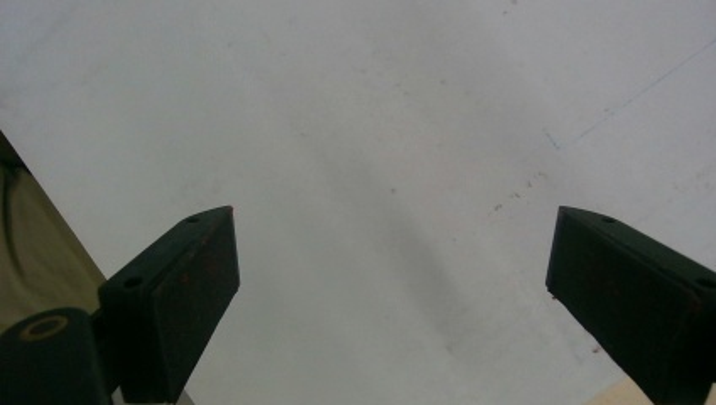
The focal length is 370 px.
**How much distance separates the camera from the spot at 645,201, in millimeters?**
195 mm

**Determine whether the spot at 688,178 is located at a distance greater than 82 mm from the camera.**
Yep

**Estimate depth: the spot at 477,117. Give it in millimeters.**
199 mm

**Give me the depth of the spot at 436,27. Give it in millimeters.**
199 mm

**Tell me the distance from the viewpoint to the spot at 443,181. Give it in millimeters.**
200 mm

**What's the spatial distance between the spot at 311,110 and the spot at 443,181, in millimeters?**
82 mm

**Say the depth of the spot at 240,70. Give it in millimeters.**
205 mm

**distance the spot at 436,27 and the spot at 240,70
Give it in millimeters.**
111 mm

